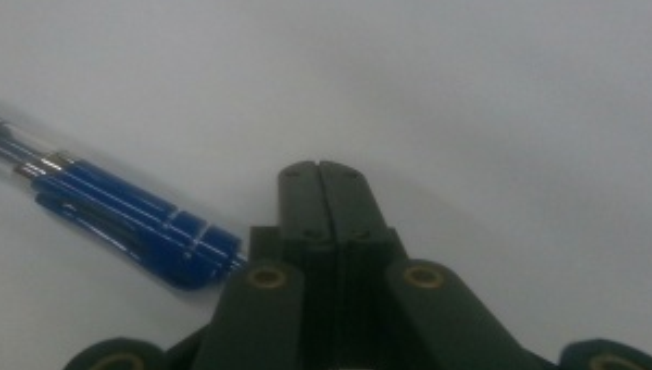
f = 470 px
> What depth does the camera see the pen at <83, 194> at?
108 mm
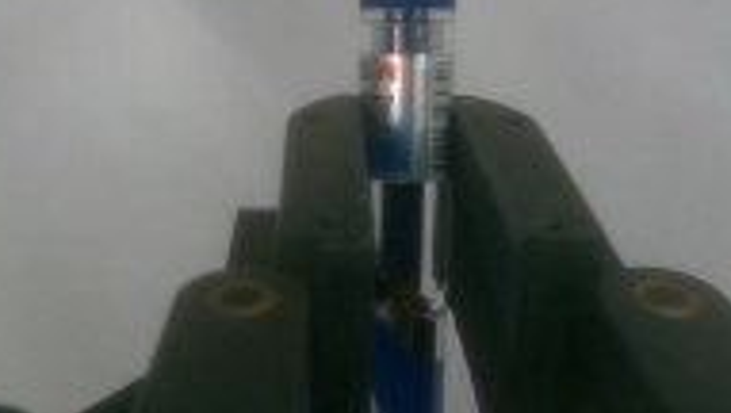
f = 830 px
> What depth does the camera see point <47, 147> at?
160 mm
